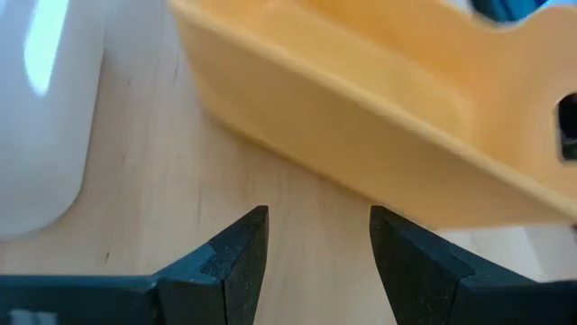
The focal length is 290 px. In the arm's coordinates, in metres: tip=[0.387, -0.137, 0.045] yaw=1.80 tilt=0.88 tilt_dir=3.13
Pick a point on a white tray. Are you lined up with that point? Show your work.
White tray: at (40, 99)
Spot straight below the gripper: (286, 244)
Error right in the picture ≈ -0.127 m
Error up in the picture ≈ 0.060 m
Picture right, in the arm's axes = (cos(yaw), sin(yaw)) = (cos(1.80), sin(1.80)) = (-0.227, 0.974)
Picture up, in the arm's axes = (-sin(yaw), cos(yaw)) = (-0.974, -0.227)
Move = error right × picture right + error up × picture up = -0.127 × (-0.227, 0.974) + 0.060 × (-0.974, -0.227) = (-0.030, -0.137) m
Target = tip + move = (0.387, -0.137) + (-0.030, -0.137) = (0.357, -0.274) m
Length of the move = √((-0.030)² + (-0.137)²) = 0.140 m
Lined up (within 0.02 m)? 0.140 ≥ 0.02, so no
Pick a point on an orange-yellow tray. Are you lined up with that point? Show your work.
Orange-yellow tray: at (378, 117)
Spot straight below the gripper: (286, 244)
Error right in the picture ≈ 0.008 m
Error up in the picture ≈ 0.022 m
Picture right, in the arm's axes = (cos(yaw), sin(yaw)) = (cos(1.80), sin(1.80)) = (-0.227, 0.974)
Picture up, in the arm's axes = (-sin(yaw), cos(yaw)) = (-0.974, -0.227)
Move = error right × picture right + error up × picture up = 0.008 × (-0.227, 0.974) + 0.022 × (-0.974, -0.227) = (-0.023, 0.003) m
Target = tip + move = (0.387, -0.137) + (-0.023, 0.003) = (0.364, -0.134) m
Length of the move = √((-0.023)² + 0.003²) = 0.023 m
Lined up (within 0.02 m)? 0.023 ≥ 0.02, so no
